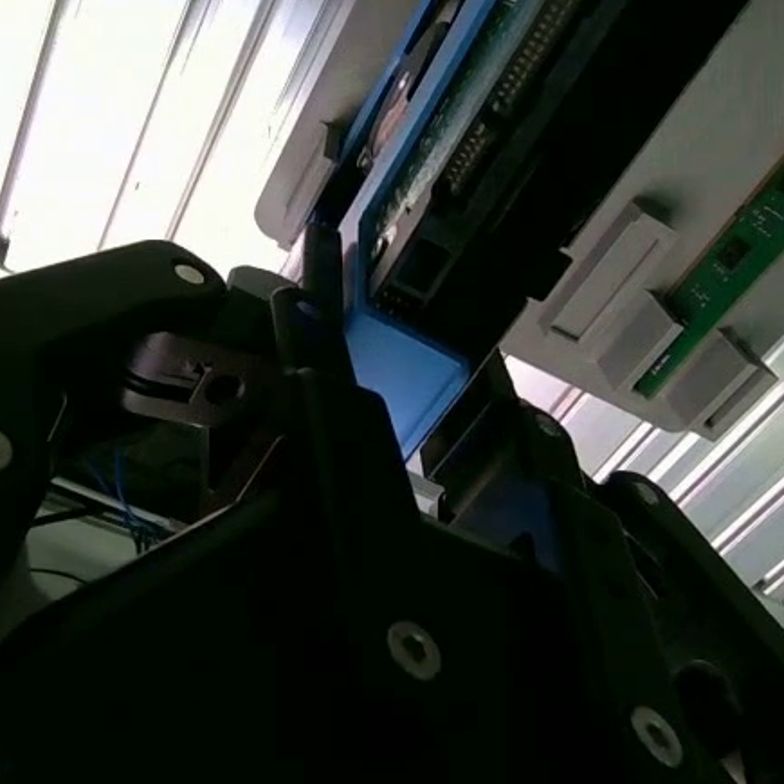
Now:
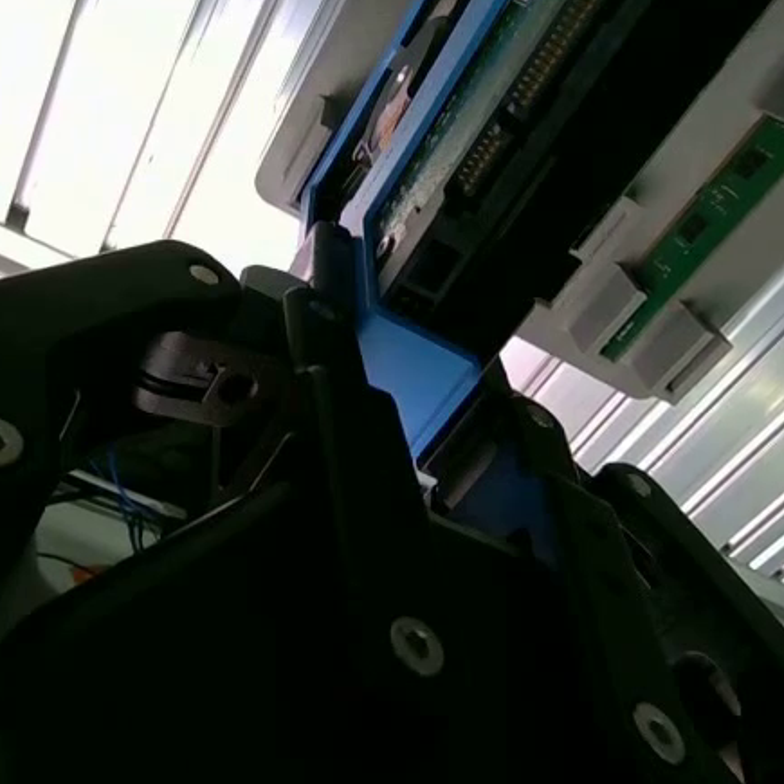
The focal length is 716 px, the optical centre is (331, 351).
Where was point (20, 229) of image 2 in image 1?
[0, 263]
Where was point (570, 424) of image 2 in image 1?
[595, 452]
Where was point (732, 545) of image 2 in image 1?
[767, 580]
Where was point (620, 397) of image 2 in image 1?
[648, 427]
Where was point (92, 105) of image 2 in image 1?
[74, 128]
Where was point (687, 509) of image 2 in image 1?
[721, 543]
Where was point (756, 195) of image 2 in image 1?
out of view
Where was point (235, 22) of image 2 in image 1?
[227, 36]
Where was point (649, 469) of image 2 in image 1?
[680, 503]
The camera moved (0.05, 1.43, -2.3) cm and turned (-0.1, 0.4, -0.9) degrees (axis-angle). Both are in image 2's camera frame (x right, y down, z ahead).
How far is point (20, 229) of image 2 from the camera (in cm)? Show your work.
In image 1: (0, 263)
Lens distortion: small
Without the rotation = (0, 263) rotated by (0.1, -0.4, 0.9) degrees = (-5, 256)
Shift in y = 256 - 229 = 27 px
Pixels from centre = 256 - 351 = -95 px
Depth = (focal length · move down - pixels from centre · move ahead) / shift = (716 · 1.43 - (-95) · (-2.3)) / 27 = (1023.88 - 218.5) / 27 = 805.38 / 27 = 29.8 cm
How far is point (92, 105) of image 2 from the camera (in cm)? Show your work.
In image 1: (74, 128)
Lens distortion: small
Without the rotation = (74, 128) rotated by (0.1, -0.4, 0.9) degrees = (72, 122)
Shift in x = 72 - 92 = -20 px
Pixels from centre = 72 - 331 = -259 px
Depth = (focal length · move right - pixels from centre · move ahead) / shift = (716 · 0.05 - (-259) · (-2.3)) / (-20) = (35.8 - 595.7) / (-20) = -559.9 / (-20) = 28.0 cm
